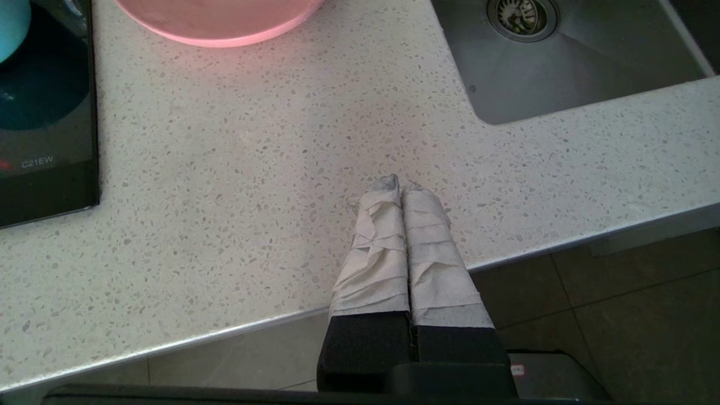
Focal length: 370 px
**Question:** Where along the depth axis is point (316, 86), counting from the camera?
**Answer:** Roughly 282mm.

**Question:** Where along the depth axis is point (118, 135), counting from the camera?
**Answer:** Roughly 266mm.

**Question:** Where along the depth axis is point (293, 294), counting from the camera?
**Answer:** Roughly 236mm.

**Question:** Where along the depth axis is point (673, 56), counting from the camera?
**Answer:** Roughly 302mm.

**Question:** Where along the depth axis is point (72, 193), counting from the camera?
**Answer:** Roughly 248mm.

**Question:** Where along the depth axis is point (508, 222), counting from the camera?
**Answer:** Roughly 255mm.

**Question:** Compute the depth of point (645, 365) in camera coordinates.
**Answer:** 1021mm, roughly.

